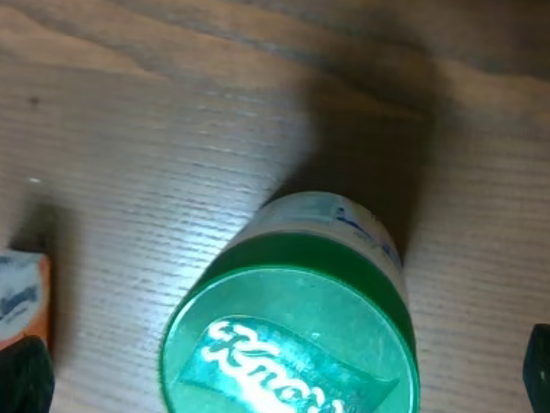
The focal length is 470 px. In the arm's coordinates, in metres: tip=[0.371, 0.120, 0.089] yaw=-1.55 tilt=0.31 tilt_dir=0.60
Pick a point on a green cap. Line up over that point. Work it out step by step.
Green cap: pixel (290, 386)
Going straight down, the gripper lands at: (291, 334)
Error right in the image ≈ 0.000 m
Error up in the image ≈ -0.014 m
Image right, in the arm's axes = (cos(yaw), sin(yaw)) = (cos(-1.55), sin(-1.55)) = (0.021, -1.000)
Image up, in the arm's axes = (-sin(yaw), cos(yaw)) = (1.000, 0.021)
Move = error right × image right + error up × image up = 0.000 × (0.021, -1.000) + (-0.014) × (1.000, 0.021) = (-0.014, 0.000) m
New position = tip + move = (0.371, 0.120) + (-0.014, 0.000) = (0.357, 0.120) m
Distance to move = √((-0.014)² + 0.000²) = 0.014 m
Already lined up (within 0.02 m)? 0.014 < 0.02, so yes
